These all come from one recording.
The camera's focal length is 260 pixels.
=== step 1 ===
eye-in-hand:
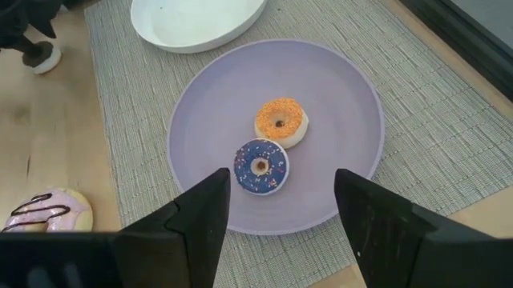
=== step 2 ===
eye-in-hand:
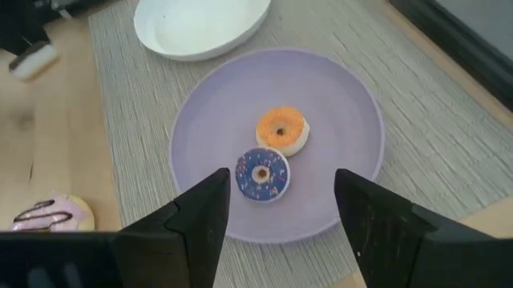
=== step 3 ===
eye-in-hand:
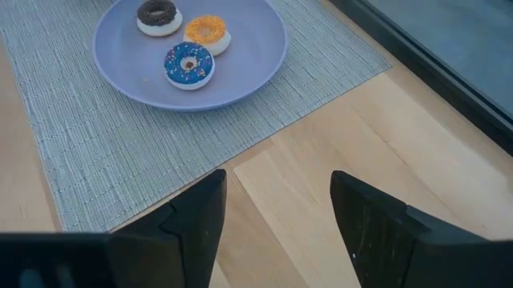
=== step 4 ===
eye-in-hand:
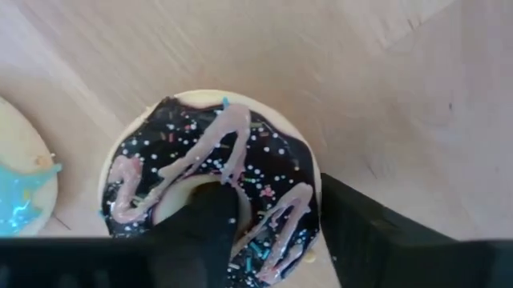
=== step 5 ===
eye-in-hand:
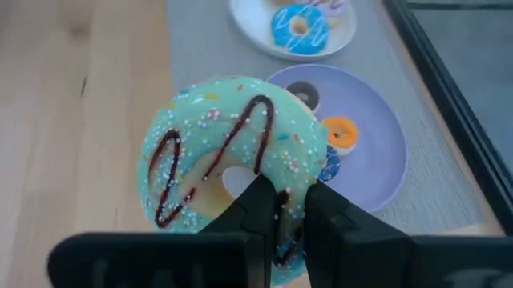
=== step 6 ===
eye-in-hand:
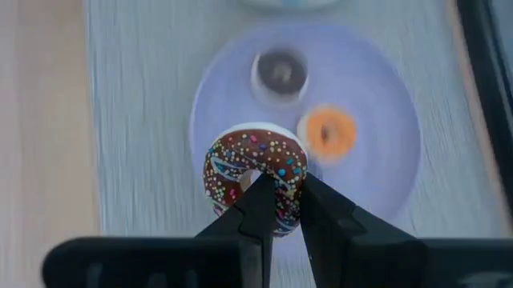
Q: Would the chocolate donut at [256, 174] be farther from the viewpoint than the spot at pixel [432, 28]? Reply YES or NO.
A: NO
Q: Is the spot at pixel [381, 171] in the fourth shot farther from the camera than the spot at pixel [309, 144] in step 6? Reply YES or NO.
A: NO
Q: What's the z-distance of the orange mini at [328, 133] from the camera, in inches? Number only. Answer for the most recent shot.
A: 8.5
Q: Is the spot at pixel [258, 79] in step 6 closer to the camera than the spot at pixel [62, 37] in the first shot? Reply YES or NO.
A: YES
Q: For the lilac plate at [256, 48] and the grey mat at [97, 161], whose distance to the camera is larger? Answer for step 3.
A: lilac plate
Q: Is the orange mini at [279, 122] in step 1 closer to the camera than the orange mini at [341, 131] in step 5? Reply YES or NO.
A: YES
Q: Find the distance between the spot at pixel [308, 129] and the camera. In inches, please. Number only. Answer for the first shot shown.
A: 10.0
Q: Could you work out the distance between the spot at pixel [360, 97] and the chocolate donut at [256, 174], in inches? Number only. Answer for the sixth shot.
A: 7.3
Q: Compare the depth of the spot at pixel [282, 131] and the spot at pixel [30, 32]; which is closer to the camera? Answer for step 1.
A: spot at pixel [282, 131]
